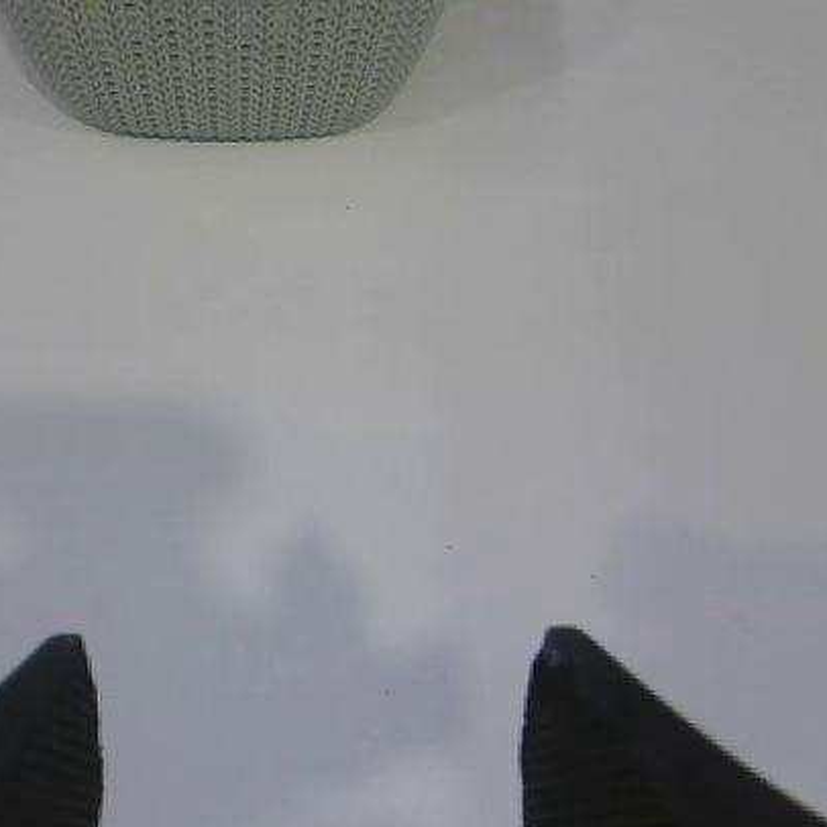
Input: Determine the axial distance between the fingertips and the basket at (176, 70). Measure in inches. Just the number.
Output: 8.9
Input: quick check: the basket left or right of the tool tip
Output: left
Input: Robot, how far up or down in your own frame do you need to shift to line up with the basket? Measure in inches.
Output: up by 2.1
